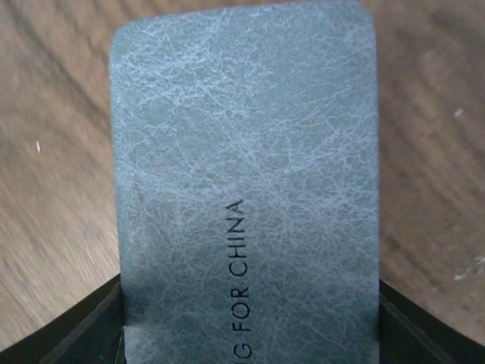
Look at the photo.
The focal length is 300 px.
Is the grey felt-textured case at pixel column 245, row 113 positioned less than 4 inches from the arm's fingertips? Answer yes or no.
Yes
